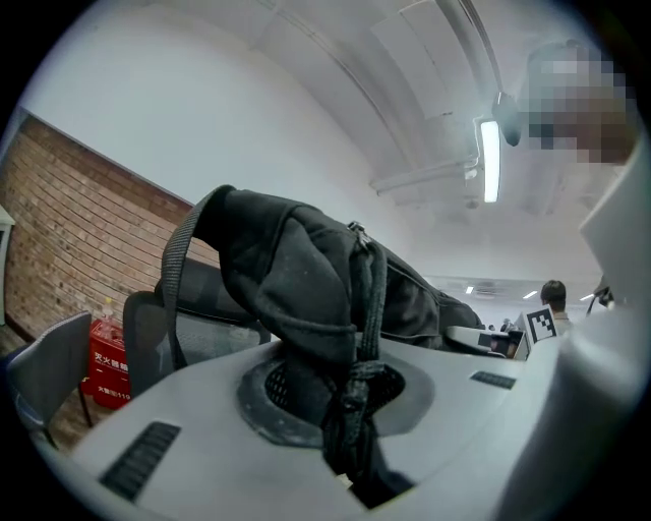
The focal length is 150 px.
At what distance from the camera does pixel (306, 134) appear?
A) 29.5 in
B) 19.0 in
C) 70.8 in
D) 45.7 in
D
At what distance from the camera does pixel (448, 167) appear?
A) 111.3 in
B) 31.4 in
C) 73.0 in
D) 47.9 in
D
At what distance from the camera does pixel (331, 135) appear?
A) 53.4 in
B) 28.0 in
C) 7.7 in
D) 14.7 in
A
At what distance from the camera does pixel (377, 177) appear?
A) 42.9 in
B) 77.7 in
B
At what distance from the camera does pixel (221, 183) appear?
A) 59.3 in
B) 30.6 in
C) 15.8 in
B
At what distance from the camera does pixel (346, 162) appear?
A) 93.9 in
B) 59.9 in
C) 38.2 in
B
